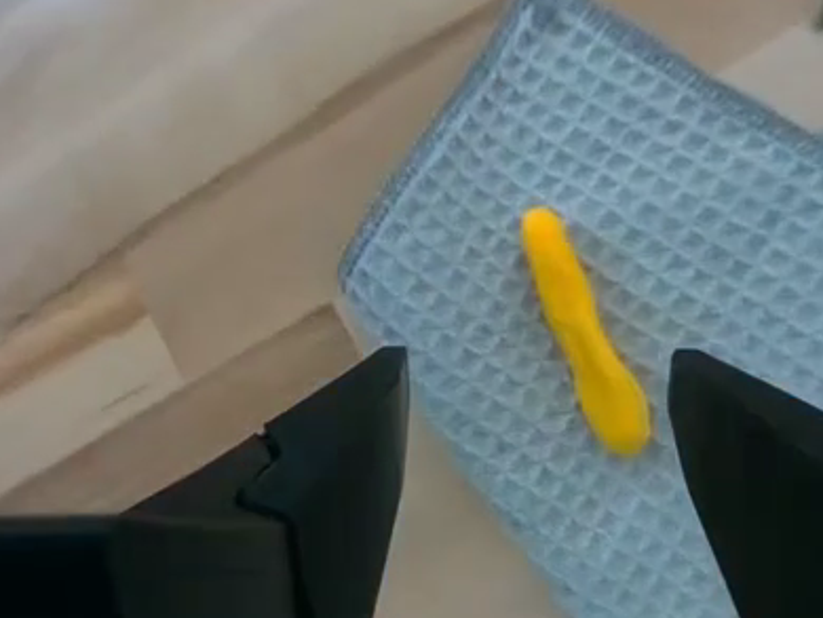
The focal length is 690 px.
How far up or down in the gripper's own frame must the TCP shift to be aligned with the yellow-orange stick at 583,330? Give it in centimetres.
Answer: 4.0 cm down
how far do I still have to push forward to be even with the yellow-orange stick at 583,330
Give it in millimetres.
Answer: 99 mm
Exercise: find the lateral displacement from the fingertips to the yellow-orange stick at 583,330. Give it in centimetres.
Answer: 2.3 cm right
